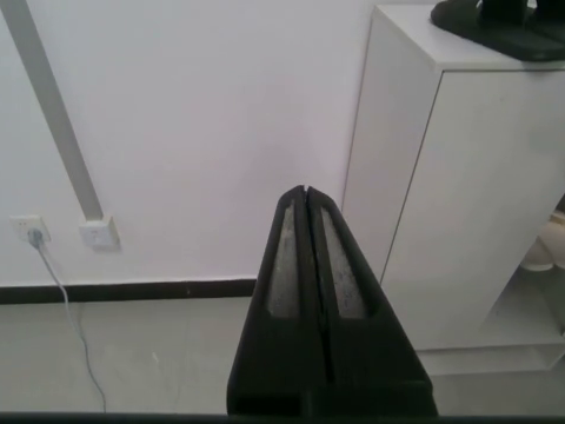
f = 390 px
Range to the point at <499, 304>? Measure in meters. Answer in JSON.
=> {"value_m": 0.913}
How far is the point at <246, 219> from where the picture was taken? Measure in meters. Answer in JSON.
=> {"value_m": 0.888}
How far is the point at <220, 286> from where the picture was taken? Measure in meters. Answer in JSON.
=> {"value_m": 1.020}
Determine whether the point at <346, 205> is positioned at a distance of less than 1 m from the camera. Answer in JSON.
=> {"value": true}
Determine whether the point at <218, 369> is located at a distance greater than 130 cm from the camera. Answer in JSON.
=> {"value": false}
